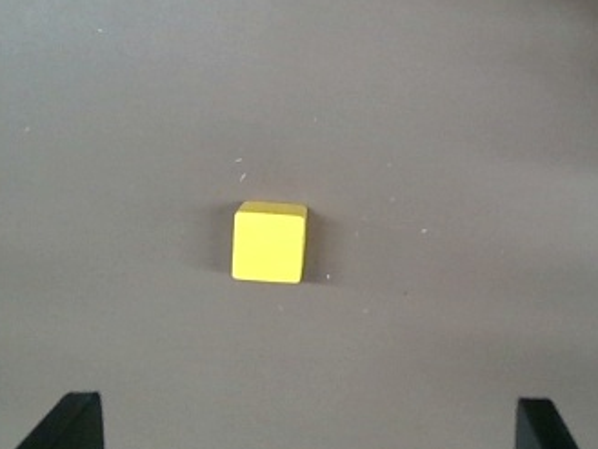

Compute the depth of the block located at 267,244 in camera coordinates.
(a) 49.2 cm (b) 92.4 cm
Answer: (a) 49.2 cm
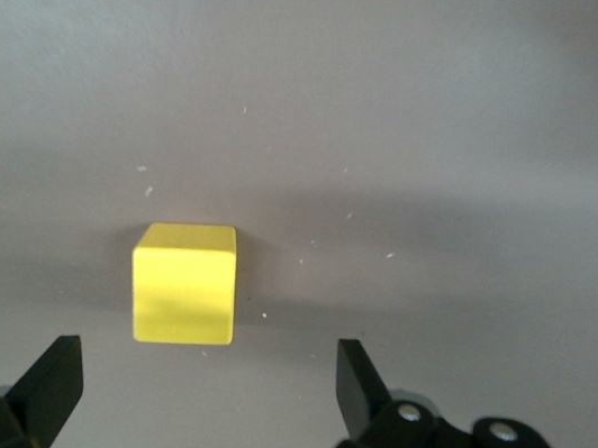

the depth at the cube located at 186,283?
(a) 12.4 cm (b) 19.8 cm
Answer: (b) 19.8 cm
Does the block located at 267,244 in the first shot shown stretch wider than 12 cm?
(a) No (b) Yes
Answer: (a) No
